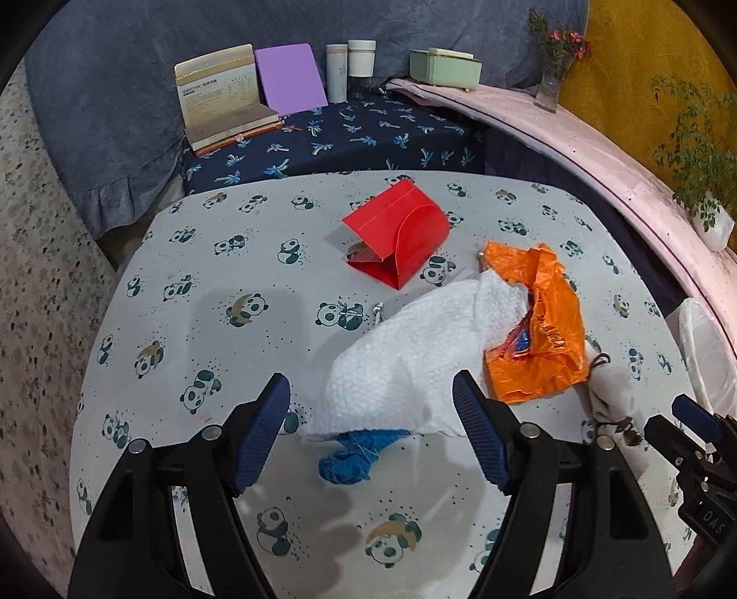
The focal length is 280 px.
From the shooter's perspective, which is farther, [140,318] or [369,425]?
[140,318]

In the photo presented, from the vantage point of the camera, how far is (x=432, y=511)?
0.130m

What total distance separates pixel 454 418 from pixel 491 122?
2.057ft

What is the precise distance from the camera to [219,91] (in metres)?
0.478

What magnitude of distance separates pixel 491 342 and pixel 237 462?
172mm

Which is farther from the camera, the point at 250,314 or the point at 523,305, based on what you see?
the point at 250,314

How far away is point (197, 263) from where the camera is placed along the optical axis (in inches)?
9.73

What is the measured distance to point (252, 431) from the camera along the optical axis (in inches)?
2.98

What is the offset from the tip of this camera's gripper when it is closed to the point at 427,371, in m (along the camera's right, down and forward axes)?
(0.036, 0.010, 0.038)

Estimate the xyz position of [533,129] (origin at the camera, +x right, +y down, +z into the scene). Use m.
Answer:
(0.344, -0.355, 0.442)

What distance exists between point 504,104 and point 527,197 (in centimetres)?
54.5

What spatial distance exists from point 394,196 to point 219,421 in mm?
223

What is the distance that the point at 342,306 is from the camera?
0.716 ft

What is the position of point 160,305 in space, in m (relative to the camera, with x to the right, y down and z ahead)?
(-0.197, 0.006, 0.215)

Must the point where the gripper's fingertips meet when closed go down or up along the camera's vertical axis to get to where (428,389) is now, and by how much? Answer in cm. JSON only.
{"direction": "down", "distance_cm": 2.1}

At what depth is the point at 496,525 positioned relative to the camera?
12.0cm

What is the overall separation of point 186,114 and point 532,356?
2.597ft

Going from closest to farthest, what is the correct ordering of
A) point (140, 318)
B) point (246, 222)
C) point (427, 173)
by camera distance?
1. point (140, 318)
2. point (246, 222)
3. point (427, 173)

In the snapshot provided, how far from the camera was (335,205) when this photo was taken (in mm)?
300

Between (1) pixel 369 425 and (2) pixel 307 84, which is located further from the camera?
(2) pixel 307 84

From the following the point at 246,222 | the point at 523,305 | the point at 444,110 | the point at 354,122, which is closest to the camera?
the point at 523,305

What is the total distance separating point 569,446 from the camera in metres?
0.064

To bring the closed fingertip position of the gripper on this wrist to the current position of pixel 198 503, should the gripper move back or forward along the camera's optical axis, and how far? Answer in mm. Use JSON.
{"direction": "back", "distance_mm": 87}

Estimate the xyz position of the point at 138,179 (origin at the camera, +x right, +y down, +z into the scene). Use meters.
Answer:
(-0.568, -0.296, 0.477)

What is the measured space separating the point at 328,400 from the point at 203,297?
0.159m

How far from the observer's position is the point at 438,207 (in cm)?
24.5

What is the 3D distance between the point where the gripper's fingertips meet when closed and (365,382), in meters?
0.013
